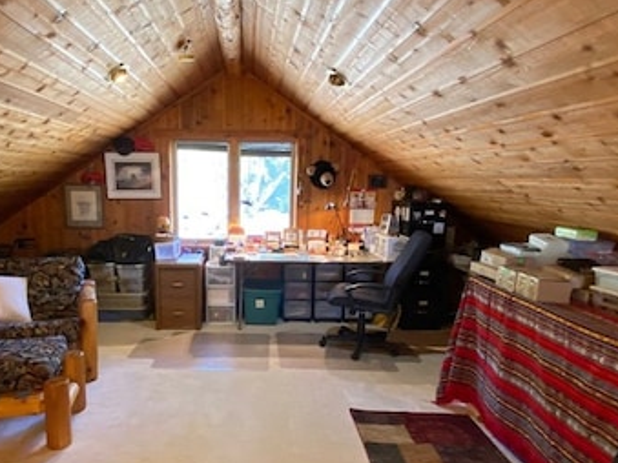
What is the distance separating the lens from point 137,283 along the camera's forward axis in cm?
452

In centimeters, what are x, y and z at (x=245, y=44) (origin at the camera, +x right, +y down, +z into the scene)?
(-53, -145, 377)

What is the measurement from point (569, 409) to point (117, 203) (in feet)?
13.9

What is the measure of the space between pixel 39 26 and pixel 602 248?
2.99 metres

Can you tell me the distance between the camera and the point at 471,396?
123 inches

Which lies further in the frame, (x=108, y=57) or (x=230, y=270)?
(x=230, y=270)

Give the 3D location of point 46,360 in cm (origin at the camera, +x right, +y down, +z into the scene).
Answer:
(-144, 70, 241)

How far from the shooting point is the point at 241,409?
285cm

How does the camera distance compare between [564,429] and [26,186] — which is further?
[26,186]

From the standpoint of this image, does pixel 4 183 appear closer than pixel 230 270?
Yes

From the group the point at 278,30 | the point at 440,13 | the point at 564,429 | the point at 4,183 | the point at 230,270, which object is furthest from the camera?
the point at 230,270

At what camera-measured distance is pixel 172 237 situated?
467cm

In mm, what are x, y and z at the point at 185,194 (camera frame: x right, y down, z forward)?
(-1361, -393, 5020)

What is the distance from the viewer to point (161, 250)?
4.43m

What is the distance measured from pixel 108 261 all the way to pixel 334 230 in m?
2.34

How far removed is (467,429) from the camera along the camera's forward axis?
2844 mm

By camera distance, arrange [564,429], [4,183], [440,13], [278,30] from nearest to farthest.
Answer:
[440,13], [564,429], [278,30], [4,183]

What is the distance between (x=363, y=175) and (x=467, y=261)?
1333 mm

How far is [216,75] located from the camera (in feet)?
15.6

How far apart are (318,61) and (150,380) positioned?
2.38 meters

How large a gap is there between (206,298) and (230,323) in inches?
13.4

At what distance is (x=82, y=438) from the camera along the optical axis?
2414 mm

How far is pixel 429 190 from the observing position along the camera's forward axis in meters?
4.71
